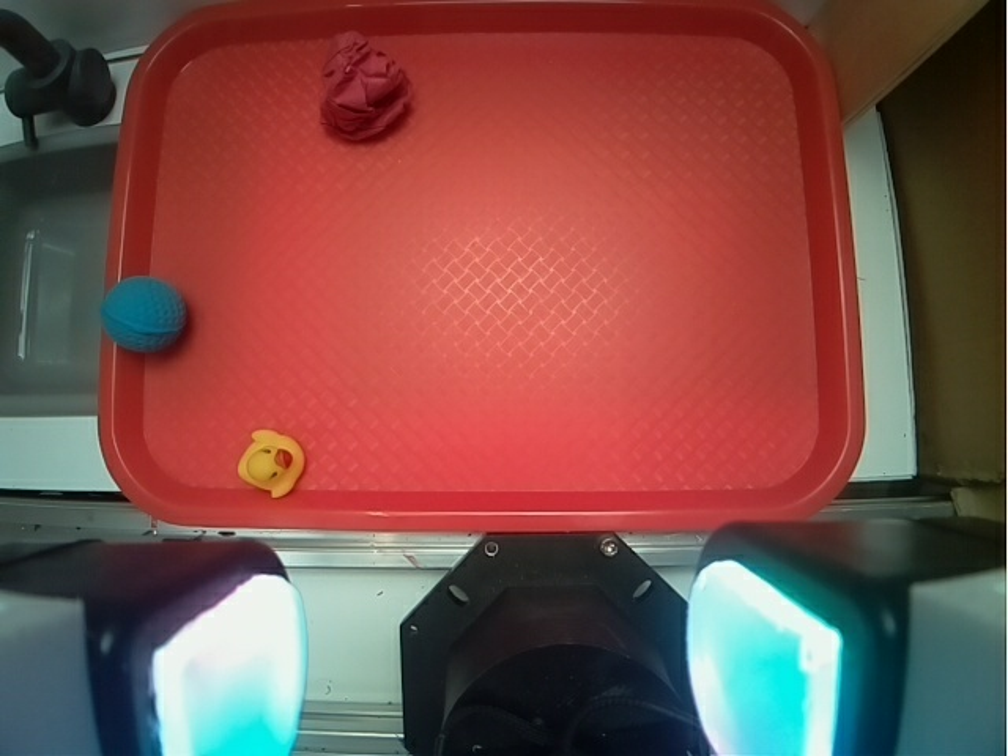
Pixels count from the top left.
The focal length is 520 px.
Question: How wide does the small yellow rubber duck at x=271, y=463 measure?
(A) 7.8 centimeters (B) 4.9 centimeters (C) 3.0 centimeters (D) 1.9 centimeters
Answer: C

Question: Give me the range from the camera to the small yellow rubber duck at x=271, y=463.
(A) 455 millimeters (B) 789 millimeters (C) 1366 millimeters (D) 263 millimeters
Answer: D

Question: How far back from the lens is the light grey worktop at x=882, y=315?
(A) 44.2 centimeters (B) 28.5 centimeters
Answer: B

